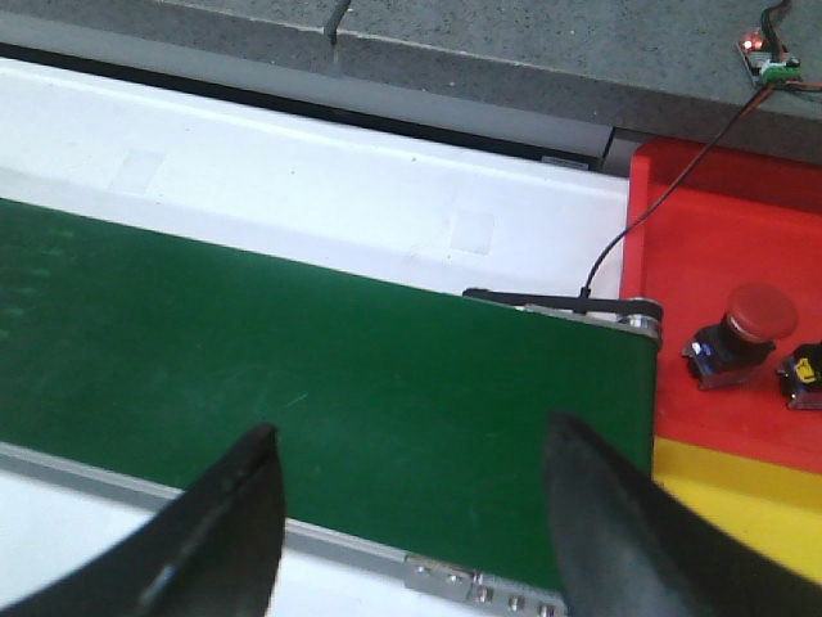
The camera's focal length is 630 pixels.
Query: Is the red button over 20 mm across?
1) No
2) Yes
Result: 2) Yes
Query: left or right: which way must the red button shift to be centred horizontally in the frame?
1) left
2) right
Result: 1) left
Query: From the red button, is the red tray at (743, 221) down or up in the frame?
1) up
2) down
Result: 1) up
